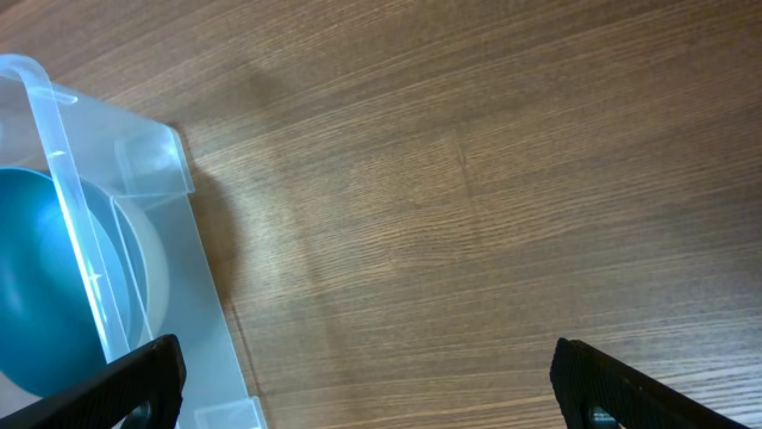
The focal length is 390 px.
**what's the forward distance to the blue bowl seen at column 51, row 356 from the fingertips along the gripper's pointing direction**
19.8 centimetres

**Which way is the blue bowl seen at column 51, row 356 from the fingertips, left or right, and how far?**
30.9 centimetres to the left

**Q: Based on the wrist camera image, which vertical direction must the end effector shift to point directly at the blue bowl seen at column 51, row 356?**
down

